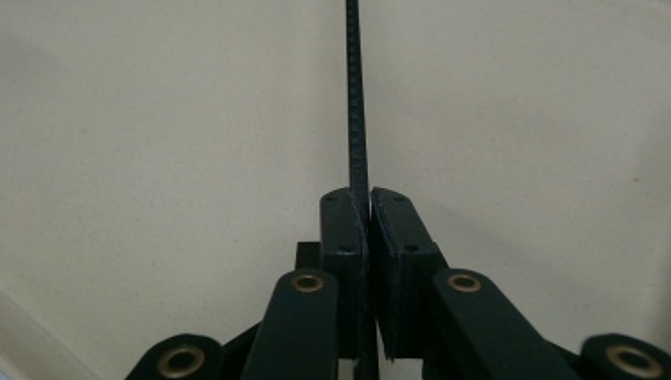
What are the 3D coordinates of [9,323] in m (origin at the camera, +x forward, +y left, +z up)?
(0.125, 0.108, -0.044)

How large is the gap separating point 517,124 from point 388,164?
0.05 meters

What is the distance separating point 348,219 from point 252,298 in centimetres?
5.6

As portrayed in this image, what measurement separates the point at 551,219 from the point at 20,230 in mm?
192

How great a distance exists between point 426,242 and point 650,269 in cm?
9.4

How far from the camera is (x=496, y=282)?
0.12 meters

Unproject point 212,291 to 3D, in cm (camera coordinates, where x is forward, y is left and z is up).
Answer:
(12.8, 4.1, -3.4)

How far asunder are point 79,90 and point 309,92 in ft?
0.34

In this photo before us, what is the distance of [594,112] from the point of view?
6.07 inches

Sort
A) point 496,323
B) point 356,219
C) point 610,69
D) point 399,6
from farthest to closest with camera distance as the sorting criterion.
point 399,6
point 610,69
point 356,219
point 496,323

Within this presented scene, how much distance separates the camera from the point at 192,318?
0.409ft

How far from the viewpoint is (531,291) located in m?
0.12

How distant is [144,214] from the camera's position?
143mm

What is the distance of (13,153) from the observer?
6.25 inches

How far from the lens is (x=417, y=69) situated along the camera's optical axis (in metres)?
0.17

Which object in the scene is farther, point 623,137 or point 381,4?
point 381,4

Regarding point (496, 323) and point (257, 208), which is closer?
point (496, 323)

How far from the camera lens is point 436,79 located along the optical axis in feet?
0.54

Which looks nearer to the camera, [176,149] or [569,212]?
[569,212]

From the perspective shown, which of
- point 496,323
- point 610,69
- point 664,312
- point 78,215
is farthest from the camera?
point 610,69

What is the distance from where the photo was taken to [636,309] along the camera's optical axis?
11.9cm

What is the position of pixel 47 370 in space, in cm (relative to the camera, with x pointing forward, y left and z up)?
(11.7, 8.9, -5.6)

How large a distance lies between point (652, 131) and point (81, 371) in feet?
0.71
